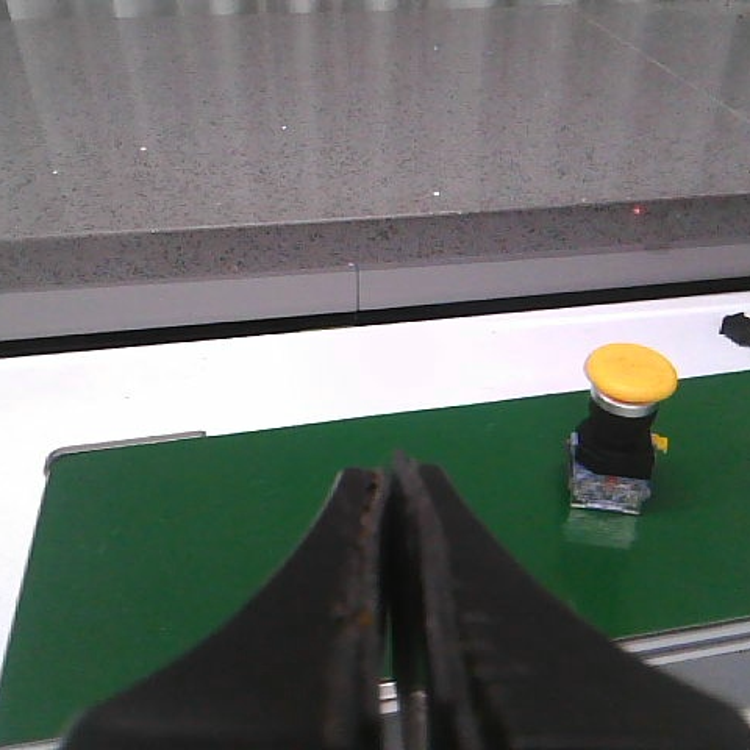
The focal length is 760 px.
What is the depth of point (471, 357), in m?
0.57
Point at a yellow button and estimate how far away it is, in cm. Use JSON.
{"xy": [628, 374], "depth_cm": 32.1}
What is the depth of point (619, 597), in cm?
31.9
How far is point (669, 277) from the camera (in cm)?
63.8
